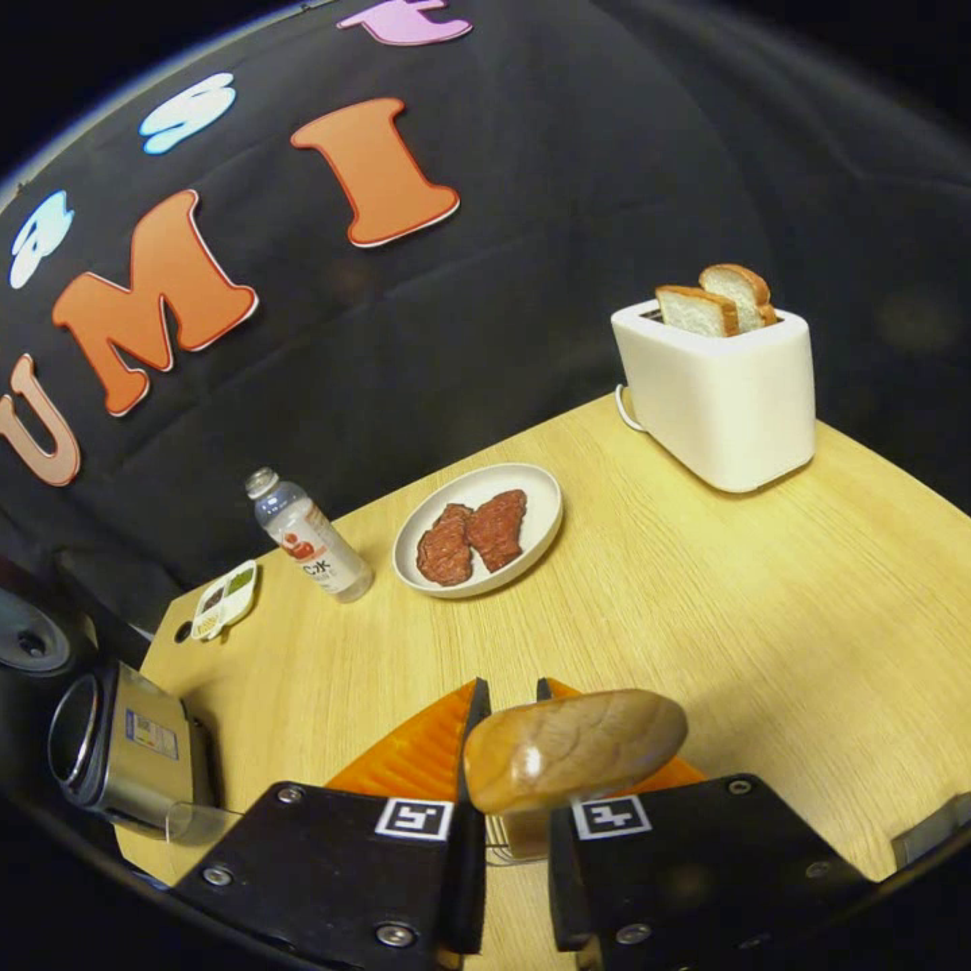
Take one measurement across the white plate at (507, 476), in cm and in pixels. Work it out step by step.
Real size ≈ 19.7 cm
Edge pixels: (397, 573), (560, 492)
Apparent size = √((560 − 397)² + (573 − 492)²) = 182 px
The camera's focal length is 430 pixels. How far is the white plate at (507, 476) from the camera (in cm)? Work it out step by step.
Depth = focal length × real size ÷ apparent size = 430 × 19.7 ÷ 182 = 46.5 cm
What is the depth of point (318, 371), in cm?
55.4
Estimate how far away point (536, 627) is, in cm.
33.3
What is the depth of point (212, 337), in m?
0.481
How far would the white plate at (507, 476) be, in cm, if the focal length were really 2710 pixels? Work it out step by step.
Depth = focal length × real size ÷ apparent size = 2710 × 19.7 ÷ 182 = 293.3 cm
